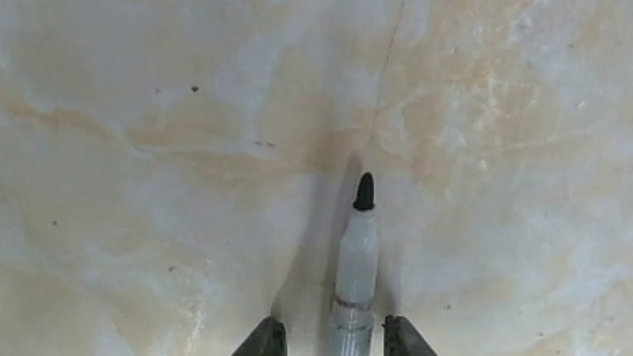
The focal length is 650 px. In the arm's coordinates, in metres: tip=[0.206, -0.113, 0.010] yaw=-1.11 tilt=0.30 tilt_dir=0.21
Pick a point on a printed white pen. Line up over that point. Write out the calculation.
Printed white pen: at (359, 248)
Spot straight below the gripper: (336, 334)
Offset right in the picture ≈ 0.005 m
Offset up in the picture ≈ 0.024 m
Picture right, in the arm's axes = (cos(yaw), sin(yaw)) = (cos(-1.11), sin(-1.11)) = (0.445, -0.896)
Picture up, in the arm's axes = (-sin(yaw), cos(yaw)) = (0.896, 0.445)
Move = offset right × picture right + offset up × picture up = 0.005 × (0.445, -0.896) + 0.024 × (0.896, 0.445) = (0.024, 0.006) m
New position = tip + move = (0.206, -0.113) + (0.024, 0.006) = (0.230, -0.107) m
Distance to move = √(0.024² + 0.006²) = 0.025 m
Lined up to begin with (within 0.02 m)? 0.025 ≥ 0.02, so no
